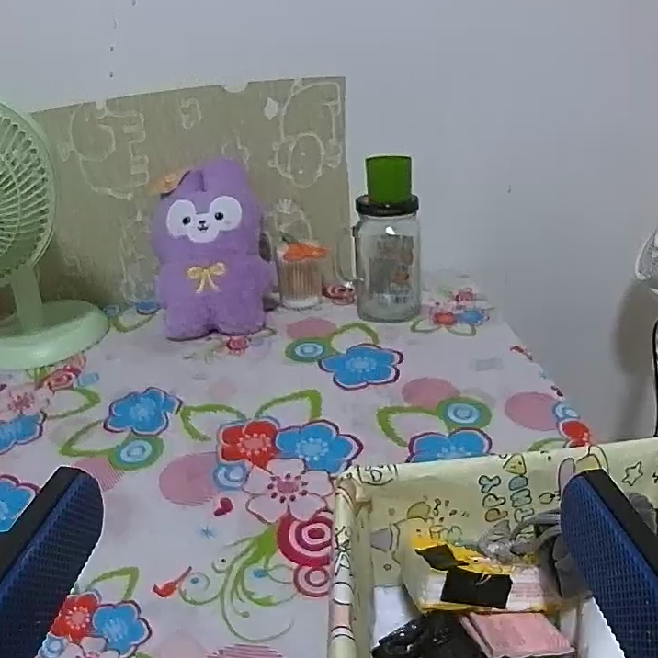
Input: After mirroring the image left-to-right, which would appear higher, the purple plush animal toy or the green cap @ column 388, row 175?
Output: the green cap
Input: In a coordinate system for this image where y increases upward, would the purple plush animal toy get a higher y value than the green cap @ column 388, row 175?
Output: no
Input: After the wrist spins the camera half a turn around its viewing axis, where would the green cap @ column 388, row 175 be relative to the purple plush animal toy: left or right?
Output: left
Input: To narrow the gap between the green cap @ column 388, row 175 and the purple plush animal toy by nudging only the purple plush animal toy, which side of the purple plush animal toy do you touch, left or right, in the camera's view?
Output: left
